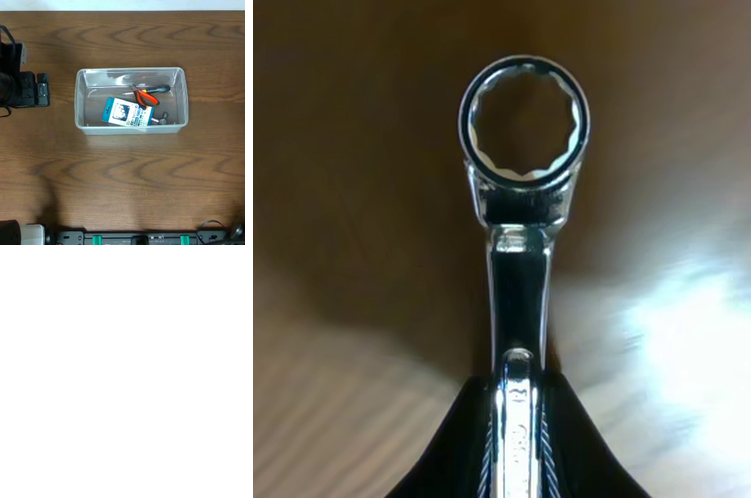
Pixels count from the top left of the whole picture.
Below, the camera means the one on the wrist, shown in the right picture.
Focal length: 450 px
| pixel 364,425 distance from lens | 107 millimeters |
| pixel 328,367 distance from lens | 100 millimeters |
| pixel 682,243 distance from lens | 82 millimeters |
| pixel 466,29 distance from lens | 70 millimeters |
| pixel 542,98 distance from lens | 71 millimeters |
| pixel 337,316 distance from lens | 94 millimeters |
